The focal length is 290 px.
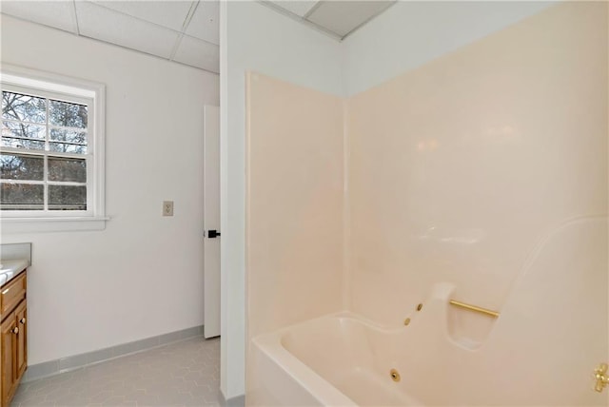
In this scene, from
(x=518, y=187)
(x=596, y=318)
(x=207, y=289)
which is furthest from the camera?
(x=207, y=289)

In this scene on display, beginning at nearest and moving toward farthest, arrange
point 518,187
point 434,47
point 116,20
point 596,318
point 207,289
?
point 596,318, point 518,187, point 434,47, point 116,20, point 207,289

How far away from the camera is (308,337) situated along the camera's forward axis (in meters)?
1.74

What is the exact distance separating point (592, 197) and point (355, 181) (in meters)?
1.18

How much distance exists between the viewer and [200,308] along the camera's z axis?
8.47 ft

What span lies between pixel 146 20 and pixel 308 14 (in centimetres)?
108

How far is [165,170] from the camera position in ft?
7.97

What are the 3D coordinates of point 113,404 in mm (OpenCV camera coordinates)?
(-1101, 1161, 1685)

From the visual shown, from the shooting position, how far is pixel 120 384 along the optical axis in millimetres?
1870

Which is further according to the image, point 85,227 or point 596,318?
point 85,227

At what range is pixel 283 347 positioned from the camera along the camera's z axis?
155 centimetres

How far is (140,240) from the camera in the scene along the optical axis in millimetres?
2324

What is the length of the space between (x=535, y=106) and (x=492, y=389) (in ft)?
3.79

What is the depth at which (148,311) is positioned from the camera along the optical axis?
2354mm

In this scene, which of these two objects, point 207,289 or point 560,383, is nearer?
point 560,383

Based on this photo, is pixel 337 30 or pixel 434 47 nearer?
pixel 434 47

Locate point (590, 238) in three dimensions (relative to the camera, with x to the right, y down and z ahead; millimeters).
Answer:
(989, 120, 1010)

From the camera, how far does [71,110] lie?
2.21 meters

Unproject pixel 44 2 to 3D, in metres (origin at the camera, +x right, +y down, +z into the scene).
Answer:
(-1.57, -1.22, 1.76)

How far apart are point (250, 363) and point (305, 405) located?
578 millimetres

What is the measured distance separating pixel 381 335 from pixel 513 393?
0.66 metres

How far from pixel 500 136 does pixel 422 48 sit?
68 centimetres

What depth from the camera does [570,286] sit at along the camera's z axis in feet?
3.42
